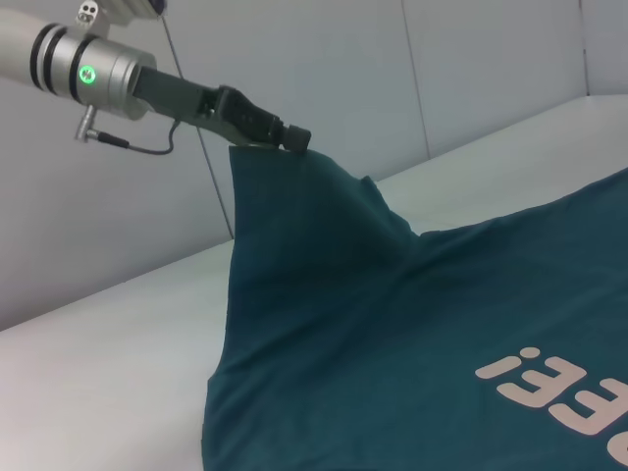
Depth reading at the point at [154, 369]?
56.3 centimetres
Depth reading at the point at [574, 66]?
117.4 centimetres
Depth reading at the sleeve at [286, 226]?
54.4 centimetres
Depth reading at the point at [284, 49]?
89.7 centimetres
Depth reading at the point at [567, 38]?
115.2 centimetres
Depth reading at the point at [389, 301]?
56.1 centimetres
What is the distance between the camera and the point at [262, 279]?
55.5 centimetres
